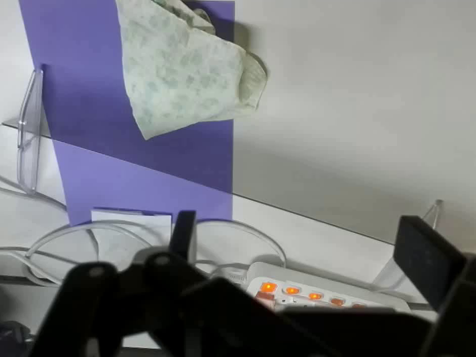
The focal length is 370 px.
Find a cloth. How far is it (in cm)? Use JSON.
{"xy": [193, 77], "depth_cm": 44.0}
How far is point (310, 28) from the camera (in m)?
0.461
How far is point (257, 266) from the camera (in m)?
0.629
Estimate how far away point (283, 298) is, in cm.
62.5
